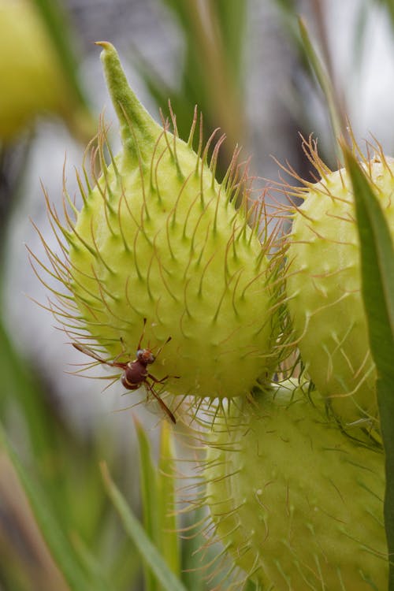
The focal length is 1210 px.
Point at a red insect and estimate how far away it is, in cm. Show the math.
Position in the image: (135, 370)
Endpoints: (72, 343), (176, 421)
Apparent size = sqrt((176 - 72)^2 + (421 - 343)^2) = 130 px
Real size ≈ 1.9 cm
Distance from the camera = focal length * real size / apparent size = 1210 * 1.9 / 130 = 17.7 cm
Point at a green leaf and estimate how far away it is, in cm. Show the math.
Position in the image: (167, 503)
Endpoints: (164, 421), (176, 575)
Apparent size = sqrt((176 - 164)^2 + (575 - 421)^2) = 154 px
Real size ≈ 3.0 cm
Distance from the camera = focal length * real size / apparent size = 1210 * 3.0 / 154 = 23.6 cm
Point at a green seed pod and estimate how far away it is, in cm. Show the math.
Position in the image: (169, 259)
Endpoints: (103, 42), (217, 395)
Apparent size = sqrt((217 - 103)^2 + (395 - 42)^2) = 371 px
Real size ≈ 5.5 cm
Distance from the camera = focal length * real size / apparent size = 1210 * 5.5 / 371 = 17.9 cm
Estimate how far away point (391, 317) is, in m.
0.164
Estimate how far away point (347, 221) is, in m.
0.176
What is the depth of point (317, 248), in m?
0.178
